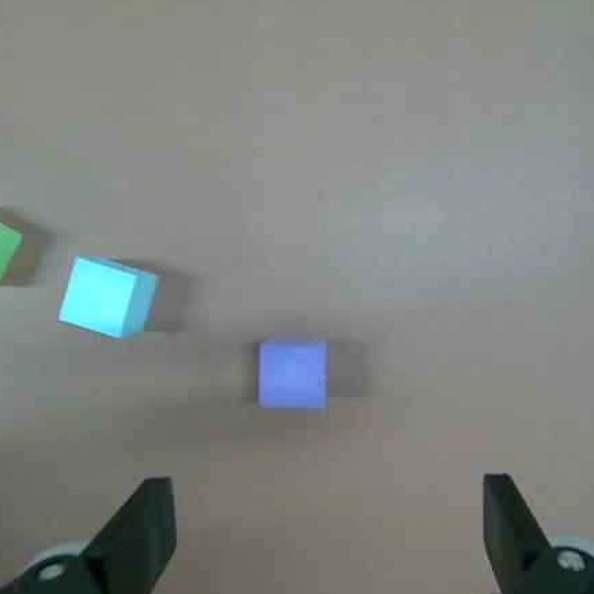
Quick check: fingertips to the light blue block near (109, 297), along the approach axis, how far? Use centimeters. 32.7 cm.
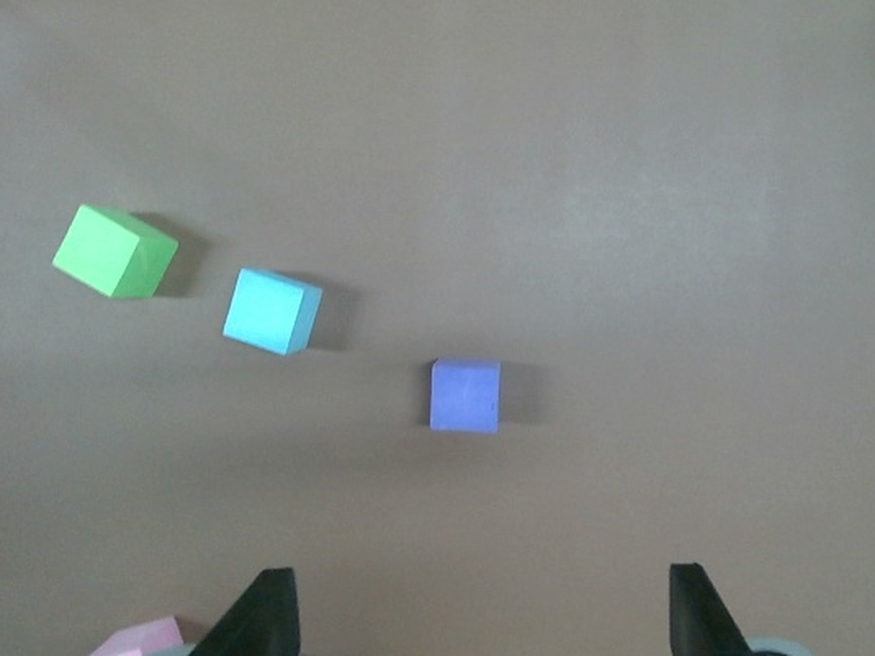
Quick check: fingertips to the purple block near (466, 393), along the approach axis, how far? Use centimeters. 40.2 cm.
